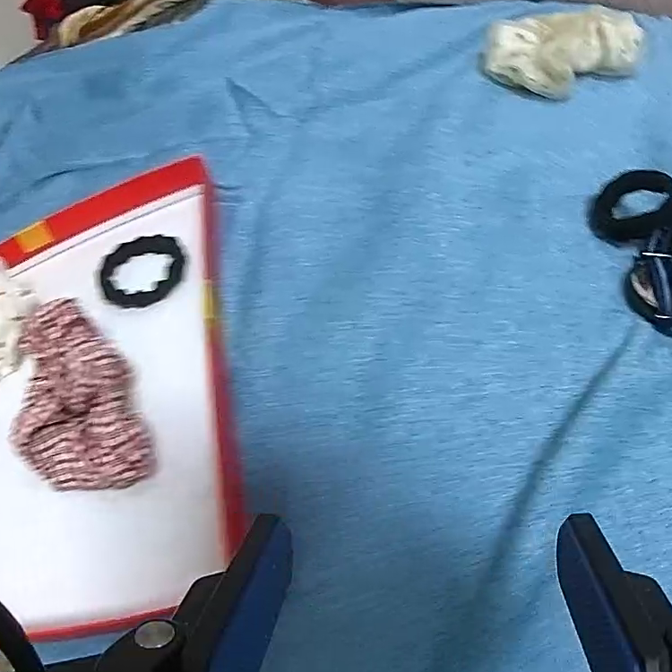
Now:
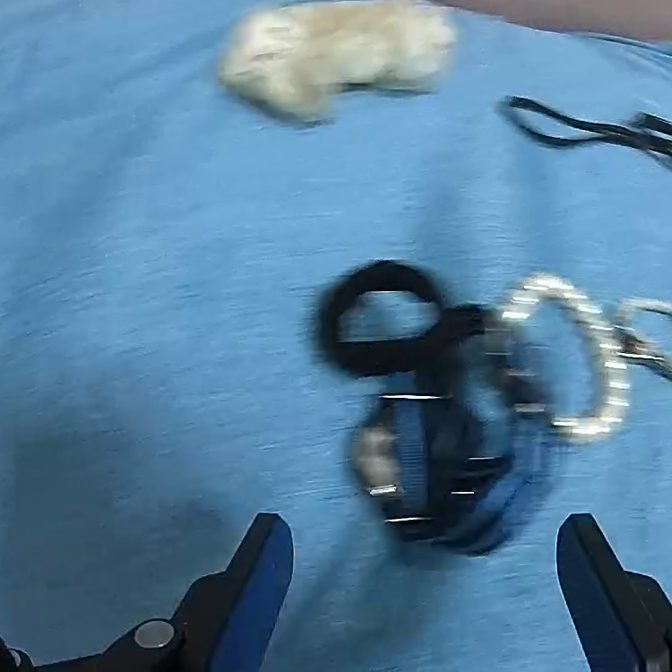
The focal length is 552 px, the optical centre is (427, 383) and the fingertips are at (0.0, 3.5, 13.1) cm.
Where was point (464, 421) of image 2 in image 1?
out of view
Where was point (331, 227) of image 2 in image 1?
[590, 161]
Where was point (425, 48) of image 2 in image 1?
[624, 44]
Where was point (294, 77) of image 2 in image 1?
[540, 68]
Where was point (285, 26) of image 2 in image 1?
[524, 32]
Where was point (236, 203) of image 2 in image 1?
[519, 149]
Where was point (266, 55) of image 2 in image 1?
[518, 53]
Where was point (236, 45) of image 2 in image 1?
[495, 46]
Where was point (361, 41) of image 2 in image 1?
[580, 41]
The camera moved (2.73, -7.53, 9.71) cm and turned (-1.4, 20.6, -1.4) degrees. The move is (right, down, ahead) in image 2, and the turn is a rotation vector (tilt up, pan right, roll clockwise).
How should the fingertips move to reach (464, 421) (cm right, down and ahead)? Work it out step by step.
Match in image 1: out of view, so can't triangulate
Depth ≈ 17.6 cm
Right of the camera = (x − centre x) × depth / focal length = (464 − 427) × 17.6 / 552 = 1.2 cm
Down from the camera = (y − centre y) × depth / focal length = (421 − 383) × 17.6 / 552 = 1.2 cm
Offset = (right, down, depth) − fingertips = (1.2, 1.2, 17.6) − (0.0, 3.5, 13.1) = (1.2, -2.3, 4.5) cm
Between the fingers? no
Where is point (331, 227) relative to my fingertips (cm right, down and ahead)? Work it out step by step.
Match in image 1: (590, 161)
Lens distortion: too large to triangulate
Depth ≈ 21.5 cm
Right of the camera ≈ -3.9 cm
Down from the camera ≈ -6.3 cm
Offset = (right, down, depth) − fingertips = (-3.9, -6.3, 21.5) − (0.0, 3.5, 13.1) = (-3.9, -9.8, 8.4) cm
Between the fingers? no
